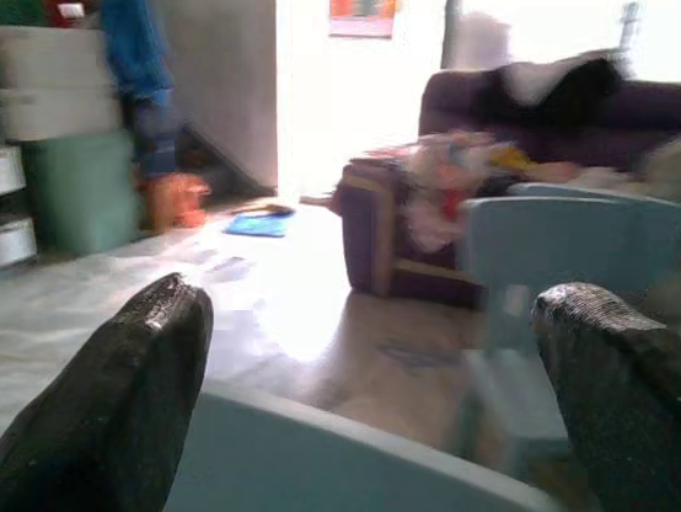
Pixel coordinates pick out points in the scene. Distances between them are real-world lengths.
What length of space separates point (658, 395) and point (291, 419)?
1.190 ft

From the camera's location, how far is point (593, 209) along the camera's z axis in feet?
3.331

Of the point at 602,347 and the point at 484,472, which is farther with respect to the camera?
the point at 484,472

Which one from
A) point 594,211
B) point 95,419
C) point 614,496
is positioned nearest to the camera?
point 95,419

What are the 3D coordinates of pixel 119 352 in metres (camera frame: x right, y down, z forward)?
(-0.030, 0.013, 0.068)

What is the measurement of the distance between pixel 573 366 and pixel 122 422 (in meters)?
0.073

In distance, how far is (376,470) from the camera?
37.4 cm

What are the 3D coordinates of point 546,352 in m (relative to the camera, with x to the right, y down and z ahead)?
(0.041, 0.019, 0.100)

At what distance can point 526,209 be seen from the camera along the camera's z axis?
3.283ft

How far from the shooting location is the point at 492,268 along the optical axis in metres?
1.039

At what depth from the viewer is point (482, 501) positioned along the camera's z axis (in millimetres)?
347

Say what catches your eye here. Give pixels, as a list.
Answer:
- backrest (343,494)

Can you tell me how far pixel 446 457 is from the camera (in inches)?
14.67

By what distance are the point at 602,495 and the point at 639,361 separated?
27 millimetres

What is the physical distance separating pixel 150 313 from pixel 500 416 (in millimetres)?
952

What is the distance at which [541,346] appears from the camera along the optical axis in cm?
10.4

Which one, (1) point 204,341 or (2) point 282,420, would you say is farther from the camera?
(2) point 282,420

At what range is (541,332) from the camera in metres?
0.102
